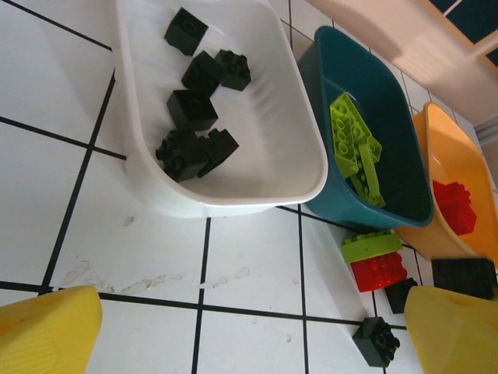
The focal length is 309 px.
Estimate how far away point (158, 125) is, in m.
0.259
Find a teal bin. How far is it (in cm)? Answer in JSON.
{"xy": [397, 125], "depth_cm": 40.7}
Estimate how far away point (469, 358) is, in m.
0.068
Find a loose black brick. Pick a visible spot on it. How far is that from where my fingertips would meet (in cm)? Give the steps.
Where the fingertips would meet: pixel (252, 301), depth ≈ 9.4 cm
Loose black brick: pixel (376, 341), depth ≈ 27.8 cm
Forward = object depth - fingertip depth = 27.8 - 9.4 = 18.4 cm
Right of the fingertips ≈ 11.6 cm
Down from the fingertips ≈ 10.4 cm
Total distance = sqrt(forward^2 + right^2 + down^2) = sqrt(18.4^2 + 11.6^2 + 10.4^2) = 24.1 cm
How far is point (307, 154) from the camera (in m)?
0.275
